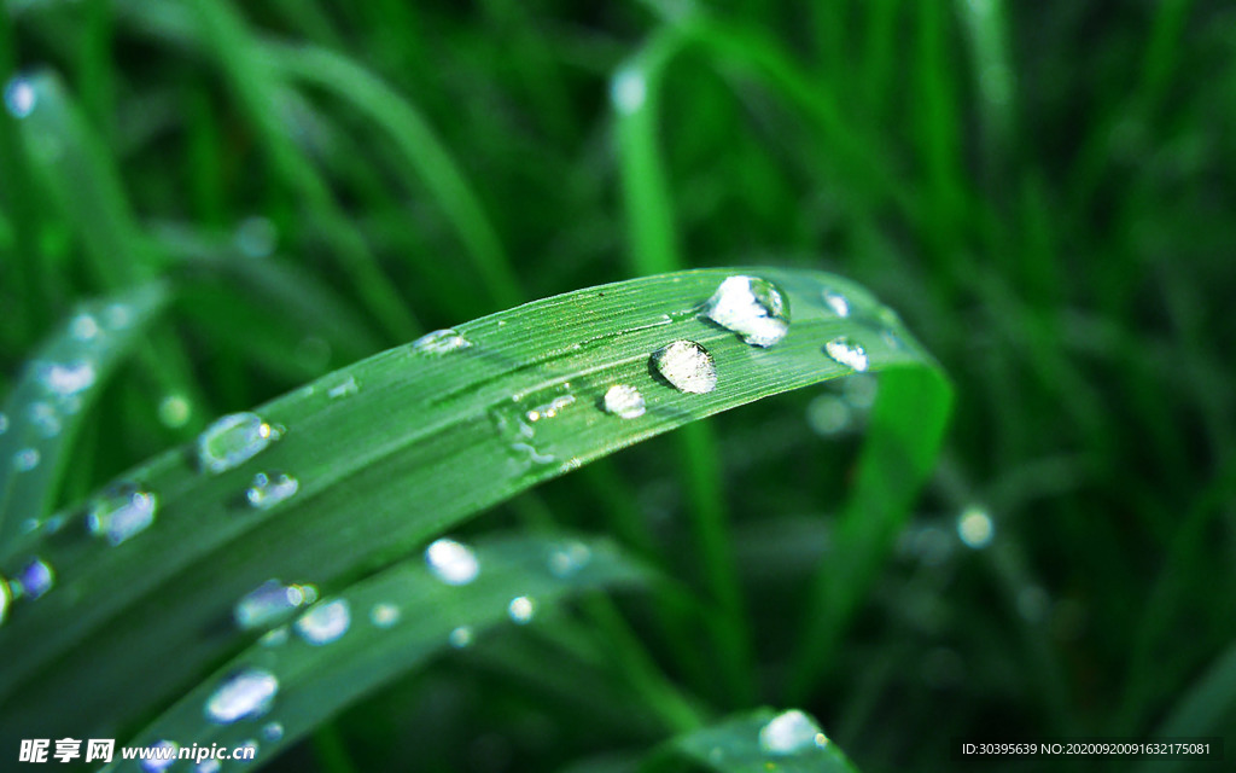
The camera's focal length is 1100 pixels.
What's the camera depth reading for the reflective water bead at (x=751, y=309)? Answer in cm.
5.3 cm
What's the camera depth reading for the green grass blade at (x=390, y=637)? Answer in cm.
6.0 cm
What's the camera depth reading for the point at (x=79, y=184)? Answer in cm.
8.3 cm
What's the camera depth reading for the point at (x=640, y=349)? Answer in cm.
5.0 cm
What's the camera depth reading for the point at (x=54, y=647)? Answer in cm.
4.8 cm
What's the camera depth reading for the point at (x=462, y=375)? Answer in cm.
5.0 cm
